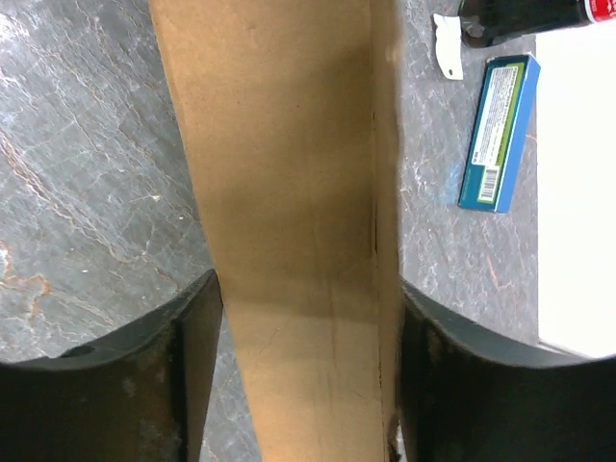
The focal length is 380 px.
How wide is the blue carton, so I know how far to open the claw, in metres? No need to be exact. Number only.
0.06
